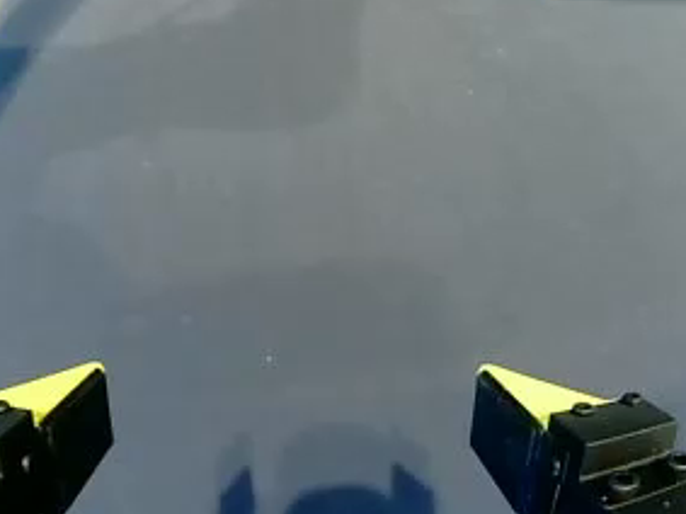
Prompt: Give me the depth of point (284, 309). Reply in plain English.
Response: In this image, the depth of point (284, 309) is roughly 33.5 centimetres.

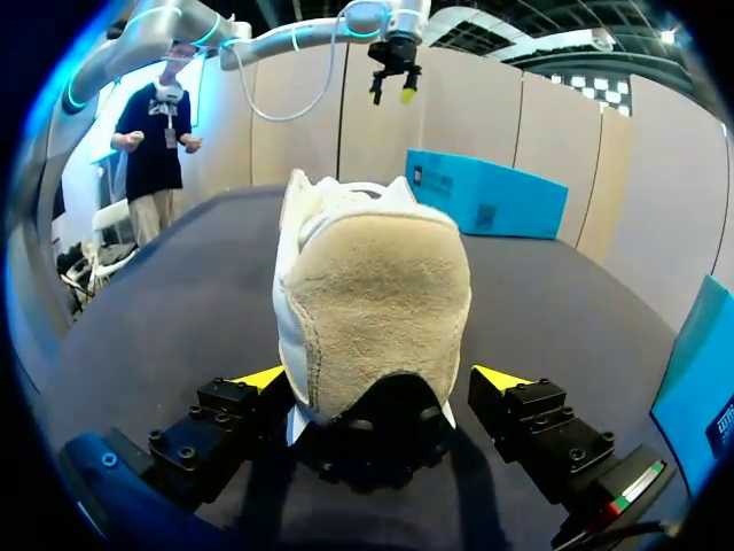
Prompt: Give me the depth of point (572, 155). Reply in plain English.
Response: In this image, the depth of point (572, 155) is roughly 137.1 centimetres.

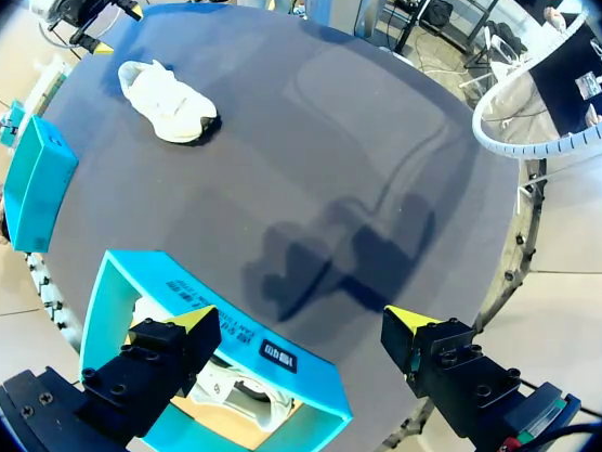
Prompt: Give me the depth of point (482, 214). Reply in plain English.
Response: In this image, the depth of point (482, 214) is roughly 37.1 centimetres.

